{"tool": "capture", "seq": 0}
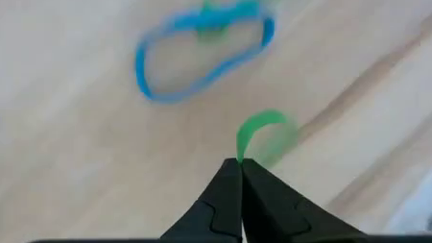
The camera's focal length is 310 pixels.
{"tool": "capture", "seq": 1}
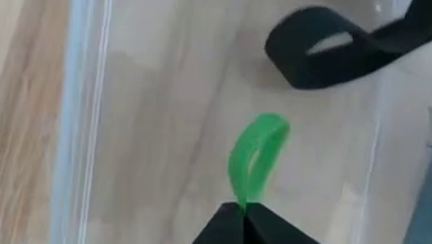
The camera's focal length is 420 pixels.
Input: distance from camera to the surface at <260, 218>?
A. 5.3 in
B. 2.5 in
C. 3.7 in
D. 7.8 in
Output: C
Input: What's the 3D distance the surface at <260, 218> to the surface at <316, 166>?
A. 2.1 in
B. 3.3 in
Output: B
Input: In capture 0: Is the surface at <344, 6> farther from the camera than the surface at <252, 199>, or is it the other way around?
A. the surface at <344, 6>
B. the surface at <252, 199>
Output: A
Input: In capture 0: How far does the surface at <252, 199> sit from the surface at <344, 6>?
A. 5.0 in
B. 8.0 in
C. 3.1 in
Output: A
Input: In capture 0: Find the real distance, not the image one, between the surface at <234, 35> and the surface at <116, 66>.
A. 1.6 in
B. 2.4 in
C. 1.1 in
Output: B
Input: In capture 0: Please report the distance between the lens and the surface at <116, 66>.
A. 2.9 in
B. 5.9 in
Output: B
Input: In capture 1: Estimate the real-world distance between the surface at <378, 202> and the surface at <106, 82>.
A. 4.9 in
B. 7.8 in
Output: A
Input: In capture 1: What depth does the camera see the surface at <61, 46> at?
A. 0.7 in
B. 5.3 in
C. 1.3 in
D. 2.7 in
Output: B
